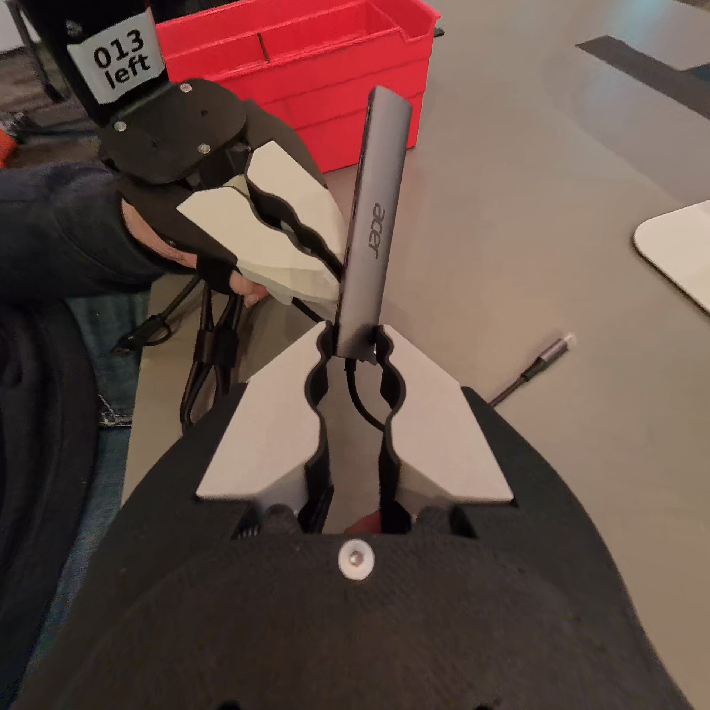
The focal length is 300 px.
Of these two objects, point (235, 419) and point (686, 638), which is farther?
point (686, 638)

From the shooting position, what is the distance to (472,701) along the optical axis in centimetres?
3.7

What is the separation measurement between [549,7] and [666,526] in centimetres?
74.3

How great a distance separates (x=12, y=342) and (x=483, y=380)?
1.238ft

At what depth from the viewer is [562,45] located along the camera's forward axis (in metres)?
0.413

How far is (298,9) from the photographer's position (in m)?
0.357

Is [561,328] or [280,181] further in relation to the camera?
[561,328]

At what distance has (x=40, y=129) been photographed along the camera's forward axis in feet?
7.376

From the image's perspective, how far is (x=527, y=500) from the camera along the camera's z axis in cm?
6.3

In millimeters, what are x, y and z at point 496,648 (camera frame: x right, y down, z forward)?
(19, 40, 41)

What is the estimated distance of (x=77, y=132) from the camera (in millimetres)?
2160

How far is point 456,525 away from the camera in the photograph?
0.063 m

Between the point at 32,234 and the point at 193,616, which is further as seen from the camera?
the point at 32,234

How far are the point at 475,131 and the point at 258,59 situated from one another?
0.960ft

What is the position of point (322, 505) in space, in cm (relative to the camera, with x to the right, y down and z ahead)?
(-1.9, 8.8, 17.5)

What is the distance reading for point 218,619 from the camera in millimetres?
43

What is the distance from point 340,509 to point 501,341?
0.513ft
